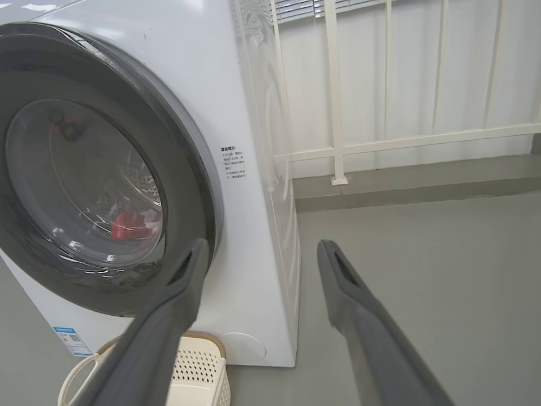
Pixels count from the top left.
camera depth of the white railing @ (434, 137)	1.27m.
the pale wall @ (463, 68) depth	1.22m.
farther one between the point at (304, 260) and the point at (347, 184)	The point at (347, 184).
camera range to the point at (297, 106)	1.39m.
